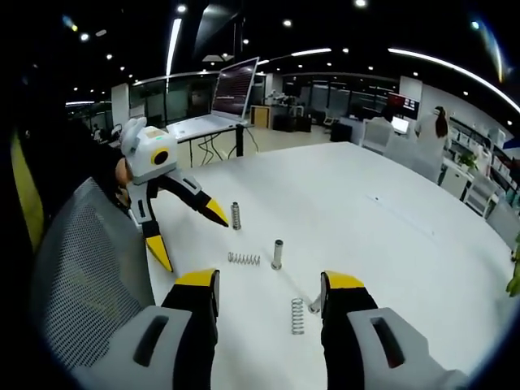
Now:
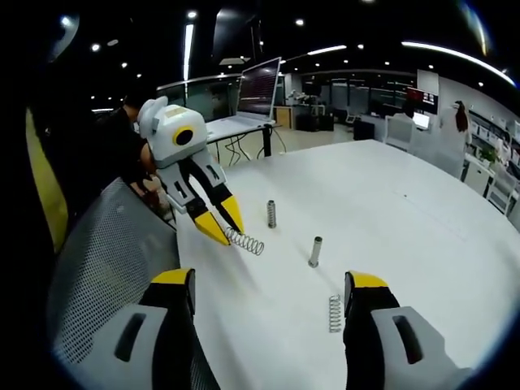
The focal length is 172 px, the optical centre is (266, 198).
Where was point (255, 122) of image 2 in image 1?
[228, 122]
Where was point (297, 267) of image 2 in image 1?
[260, 269]
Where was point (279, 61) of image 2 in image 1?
[258, 61]
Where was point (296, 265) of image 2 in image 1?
[259, 267]
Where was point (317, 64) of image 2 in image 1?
[300, 65]
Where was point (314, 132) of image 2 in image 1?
[290, 132]
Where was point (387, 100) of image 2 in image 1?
[368, 104]
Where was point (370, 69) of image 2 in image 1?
[353, 73]
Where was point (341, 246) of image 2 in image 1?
[306, 249]
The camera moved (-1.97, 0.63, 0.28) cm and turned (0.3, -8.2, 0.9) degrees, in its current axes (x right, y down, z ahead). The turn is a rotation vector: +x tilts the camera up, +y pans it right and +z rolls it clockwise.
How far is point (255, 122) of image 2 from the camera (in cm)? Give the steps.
In image 1: (228, 122)
Lens distortion: too large to triangulate
Depth by eye ≈ 58.1 cm
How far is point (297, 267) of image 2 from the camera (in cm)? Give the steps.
In image 1: (260, 269)
Lens distortion: too large to triangulate
Depth by eye ≈ 25.5 cm
